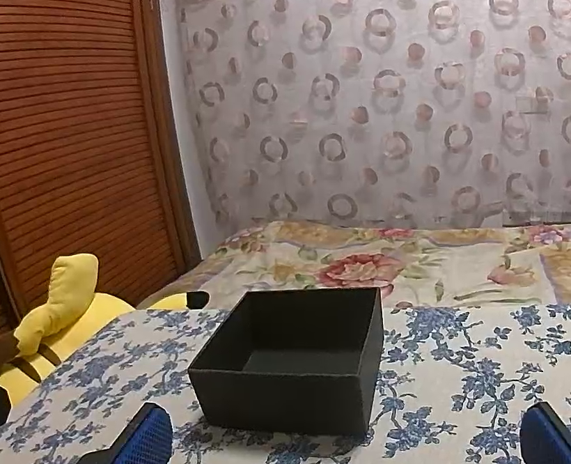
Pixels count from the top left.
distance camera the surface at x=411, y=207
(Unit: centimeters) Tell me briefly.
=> The depth of the surface at x=411, y=207 is 217.0 centimeters.
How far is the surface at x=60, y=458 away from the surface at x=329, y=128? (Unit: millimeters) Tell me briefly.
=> A string stretched from the surface at x=60, y=458 to the surface at x=329, y=128 would measure 2064 millimeters.
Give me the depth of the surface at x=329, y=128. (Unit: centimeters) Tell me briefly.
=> Along the camera's viewing axis, the surface at x=329, y=128 is 218.3 centimeters out.
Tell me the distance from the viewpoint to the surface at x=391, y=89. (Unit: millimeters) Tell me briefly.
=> The surface at x=391, y=89 appears at a camera distance of 2030 millimeters.
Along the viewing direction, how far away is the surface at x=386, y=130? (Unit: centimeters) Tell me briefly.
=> The surface at x=386, y=130 has a depth from the camera of 209.7 centimeters.
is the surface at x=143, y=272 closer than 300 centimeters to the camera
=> yes
